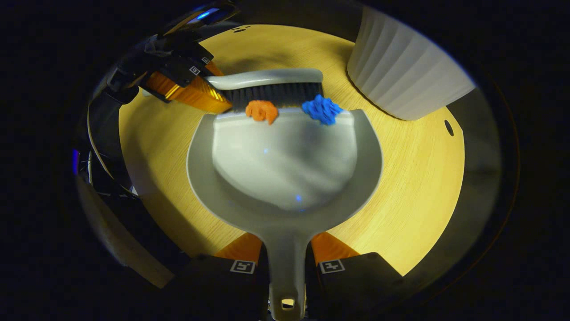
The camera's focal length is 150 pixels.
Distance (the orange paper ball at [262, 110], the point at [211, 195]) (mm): 123
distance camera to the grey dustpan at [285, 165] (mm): 167
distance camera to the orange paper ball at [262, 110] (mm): 155
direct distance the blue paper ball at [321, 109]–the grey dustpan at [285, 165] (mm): 86
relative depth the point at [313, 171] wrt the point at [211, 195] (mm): 29
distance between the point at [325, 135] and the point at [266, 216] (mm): 128
